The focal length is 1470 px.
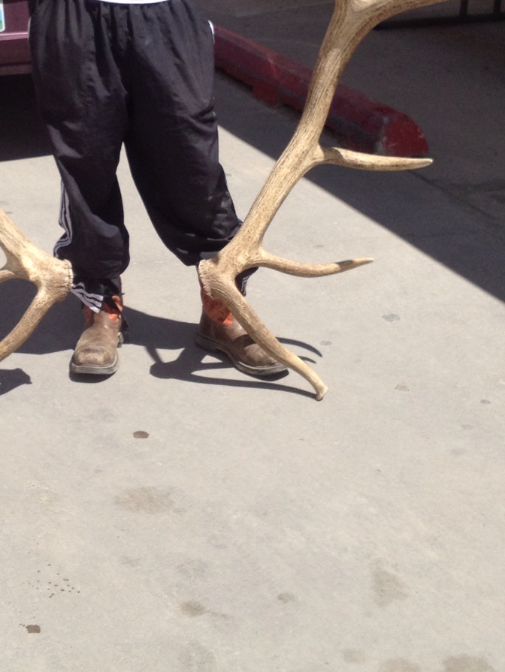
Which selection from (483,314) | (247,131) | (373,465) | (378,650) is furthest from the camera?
(247,131)

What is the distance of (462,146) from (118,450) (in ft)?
9.99

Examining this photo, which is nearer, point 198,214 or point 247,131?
point 198,214

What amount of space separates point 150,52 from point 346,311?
47.5 inches

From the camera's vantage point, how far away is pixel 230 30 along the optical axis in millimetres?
8145

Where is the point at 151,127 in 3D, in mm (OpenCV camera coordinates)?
(-268, -553, 3862)

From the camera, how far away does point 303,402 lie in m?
4.01

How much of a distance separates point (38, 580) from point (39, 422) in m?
0.75

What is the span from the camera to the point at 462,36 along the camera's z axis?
836 centimetres

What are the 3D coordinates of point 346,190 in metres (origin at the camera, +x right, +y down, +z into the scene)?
(0.37, -0.56, 5.68)

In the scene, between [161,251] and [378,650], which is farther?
[161,251]

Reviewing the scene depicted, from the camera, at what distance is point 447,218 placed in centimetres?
542

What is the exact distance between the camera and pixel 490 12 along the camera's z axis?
29.0 feet

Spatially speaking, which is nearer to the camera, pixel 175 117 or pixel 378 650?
pixel 378 650

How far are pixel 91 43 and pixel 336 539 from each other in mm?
1402

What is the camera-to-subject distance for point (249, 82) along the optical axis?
23.5 ft

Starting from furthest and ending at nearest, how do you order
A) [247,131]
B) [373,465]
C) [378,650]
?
[247,131] → [373,465] → [378,650]

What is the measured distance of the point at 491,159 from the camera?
240 inches

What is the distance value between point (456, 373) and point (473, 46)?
14.2ft

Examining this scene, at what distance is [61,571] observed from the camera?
3205 mm

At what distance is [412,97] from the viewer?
705cm

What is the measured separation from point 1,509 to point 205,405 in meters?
0.74

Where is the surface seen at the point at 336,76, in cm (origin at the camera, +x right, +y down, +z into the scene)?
(23, -70, 395)
